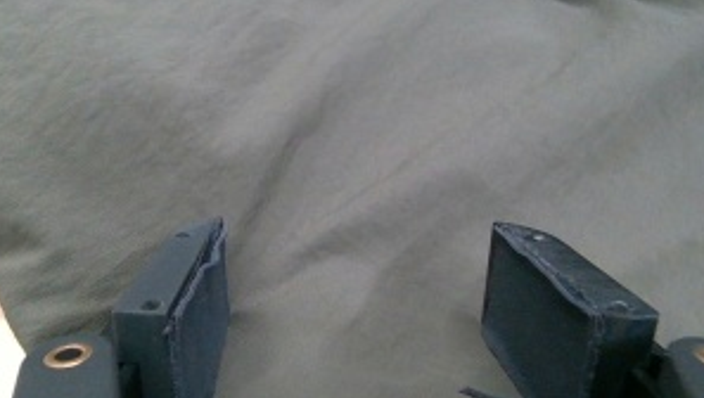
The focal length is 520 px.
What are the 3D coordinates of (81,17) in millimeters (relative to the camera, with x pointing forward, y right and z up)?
(146, -78, 52)

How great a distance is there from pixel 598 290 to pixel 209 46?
12.0cm

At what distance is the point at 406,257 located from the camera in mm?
116

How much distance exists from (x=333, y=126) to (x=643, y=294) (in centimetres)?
8.6

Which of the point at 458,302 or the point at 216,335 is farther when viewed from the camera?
the point at 458,302

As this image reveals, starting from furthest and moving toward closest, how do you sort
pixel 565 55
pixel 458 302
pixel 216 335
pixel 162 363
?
1. pixel 565 55
2. pixel 458 302
3. pixel 216 335
4. pixel 162 363

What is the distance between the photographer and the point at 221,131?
4.94 inches

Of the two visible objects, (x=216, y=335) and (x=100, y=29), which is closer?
(x=216, y=335)

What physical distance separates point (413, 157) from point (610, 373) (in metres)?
0.076

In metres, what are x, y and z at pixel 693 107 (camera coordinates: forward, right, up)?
(0.179, 0.112, 0.030)

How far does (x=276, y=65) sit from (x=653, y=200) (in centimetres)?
11.3

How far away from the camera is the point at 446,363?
99mm

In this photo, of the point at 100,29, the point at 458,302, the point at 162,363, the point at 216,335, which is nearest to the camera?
the point at 162,363

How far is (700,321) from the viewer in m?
0.119

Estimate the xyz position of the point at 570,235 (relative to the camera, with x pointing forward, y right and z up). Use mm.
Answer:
(134, 55, -10)

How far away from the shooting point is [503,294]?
93 millimetres

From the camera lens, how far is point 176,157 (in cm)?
11.8

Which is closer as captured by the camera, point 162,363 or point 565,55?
point 162,363

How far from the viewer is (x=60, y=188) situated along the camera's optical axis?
109 millimetres

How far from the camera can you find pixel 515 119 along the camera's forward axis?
154 millimetres

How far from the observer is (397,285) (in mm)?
110

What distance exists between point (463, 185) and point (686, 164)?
7.9 cm

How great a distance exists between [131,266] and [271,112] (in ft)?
0.179
